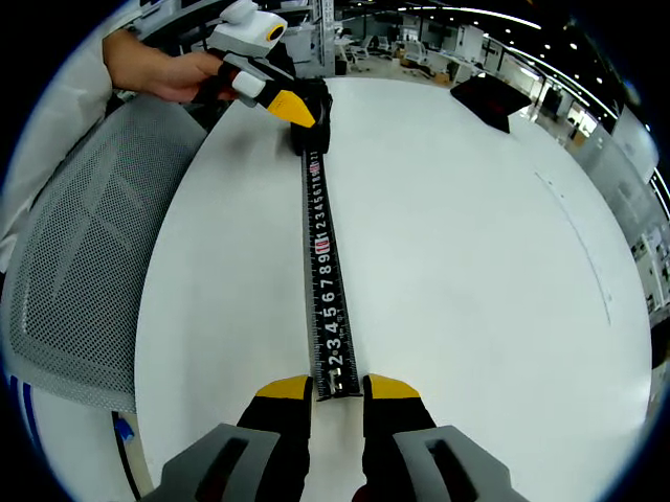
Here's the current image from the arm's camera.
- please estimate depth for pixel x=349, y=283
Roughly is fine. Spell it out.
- one hundred fifty-eight millimetres
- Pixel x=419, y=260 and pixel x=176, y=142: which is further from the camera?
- pixel x=176, y=142
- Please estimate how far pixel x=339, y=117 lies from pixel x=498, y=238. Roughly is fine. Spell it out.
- two hundred seventy-five millimetres
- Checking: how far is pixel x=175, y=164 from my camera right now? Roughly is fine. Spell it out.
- two hundred forty-one millimetres
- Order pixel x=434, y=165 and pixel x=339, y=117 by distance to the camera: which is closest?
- pixel x=434, y=165
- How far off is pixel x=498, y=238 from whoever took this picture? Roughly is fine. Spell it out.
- one hundred seventy-seven millimetres
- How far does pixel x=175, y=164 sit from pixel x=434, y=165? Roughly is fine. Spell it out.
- three hundred sixty-one millimetres
